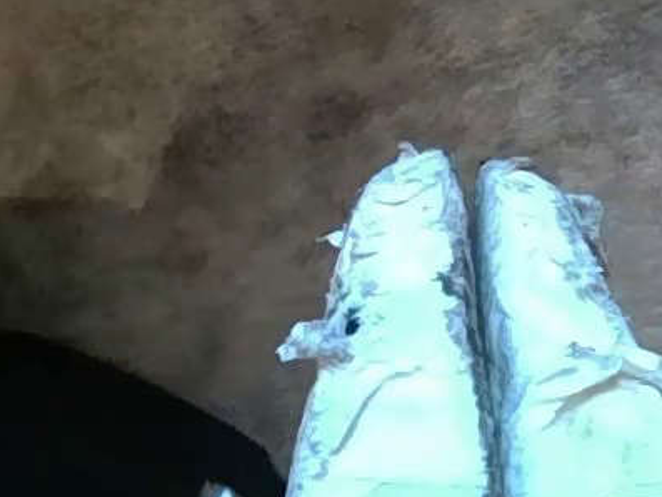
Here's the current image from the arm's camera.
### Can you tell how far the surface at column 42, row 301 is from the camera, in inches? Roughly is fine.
26 inches

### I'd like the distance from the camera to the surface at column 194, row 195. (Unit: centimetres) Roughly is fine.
61 centimetres

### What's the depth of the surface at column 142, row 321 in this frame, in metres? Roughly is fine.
0.65 metres

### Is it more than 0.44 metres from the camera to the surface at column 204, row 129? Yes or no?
Yes

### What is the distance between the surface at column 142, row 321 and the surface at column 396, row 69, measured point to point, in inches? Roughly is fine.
9 inches

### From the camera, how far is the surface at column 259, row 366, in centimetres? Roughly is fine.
66 centimetres

